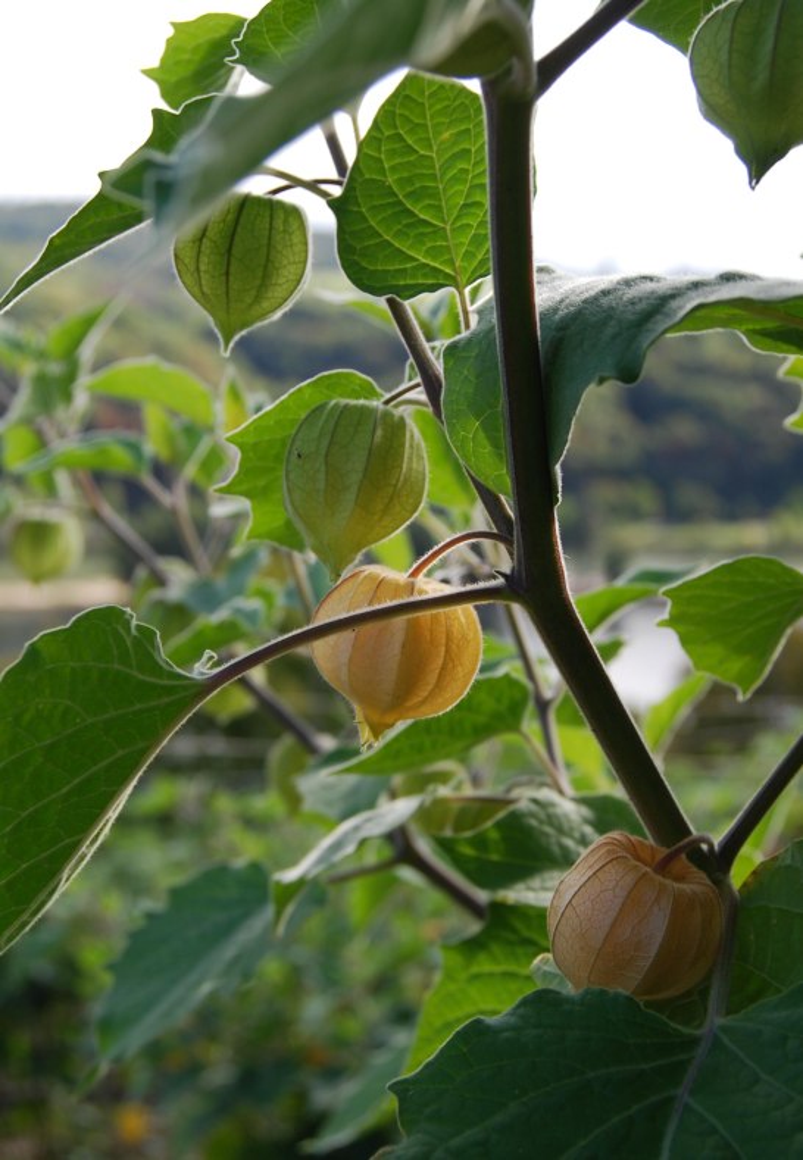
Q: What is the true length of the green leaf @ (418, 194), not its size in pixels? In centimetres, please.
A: 4.9 cm.
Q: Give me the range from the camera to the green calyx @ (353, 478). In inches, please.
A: 17.9 in.
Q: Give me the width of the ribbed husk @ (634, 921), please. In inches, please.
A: 1.4 in.
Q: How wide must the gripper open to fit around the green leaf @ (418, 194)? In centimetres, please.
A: 3.1 cm.
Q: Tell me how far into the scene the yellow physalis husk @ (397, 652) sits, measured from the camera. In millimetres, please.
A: 426 mm.
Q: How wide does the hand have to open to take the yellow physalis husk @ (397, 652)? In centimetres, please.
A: 3.8 cm.
